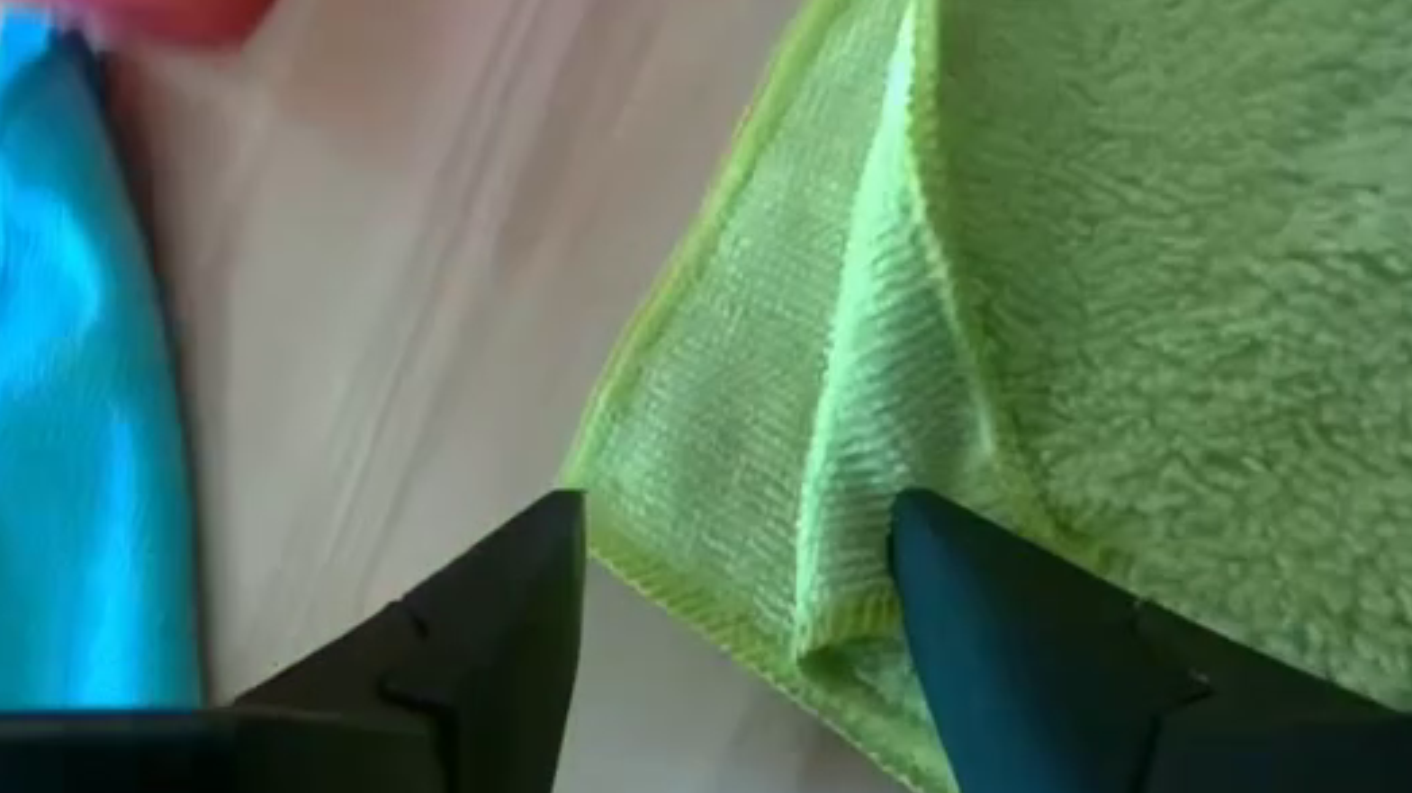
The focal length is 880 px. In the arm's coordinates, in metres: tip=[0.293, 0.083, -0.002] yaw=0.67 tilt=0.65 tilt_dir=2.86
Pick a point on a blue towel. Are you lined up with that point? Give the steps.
Blue towel: at (14, 608)
Spot straight below the gripper: (779, 534)
Gap right in the picture ≈ -0.151 m
Gap up in the picture ≈ -0.015 m
Picture right, in the arm's axes = (cos(yaw), sin(yaw)) = (cos(0.67), sin(0.67)) = (0.784, 0.621)
Picture up, in the arm's axes = (-sin(yaw), cos(yaw)) = (-0.621, 0.784)
Move = gap right × picture right + gap up × picture up = -0.151 × (0.784, 0.621) + (-0.015) × (-0.621, 0.784) = (-0.109, -0.106) m
Target = tip + move = (0.293, 0.083) + (-0.109, -0.106) = (0.184, -0.023) m
Distance to move = √((-0.109)² + (-0.106)²) = 0.152 m
Lined up (within 0.02 m)? 0.152 ≥ 0.02, so no
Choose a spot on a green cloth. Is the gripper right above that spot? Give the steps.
Green cloth: at (1094, 281)
Spot straight below the gripper: (779, 534)
Gap right in the picture ≈ 0.041 m
Gap up in the picture ≈ 0.030 m
Picture right, in the arm's axes = (cos(yaw), sin(yaw)) = (cos(0.67), sin(0.67)) = (0.784, 0.621)
Picture up, in the arm's axes = (-sin(yaw), cos(yaw)) = (-0.621, 0.784)
Move = gap right × picture right + gap up × picture up = 0.041 × (0.784, 0.621) + 0.030 × (-0.621, 0.784) = (0.014, 0.049) m
Target = tip + move = (0.293, 0.083) + (0.014, 0.049) = (0.307, 0.132) m
Distance to move = √(0.014² + 0.049²) = 0.051 m
Lined up (within 0.02 m)? 0.051 ≥ 0.02, so no
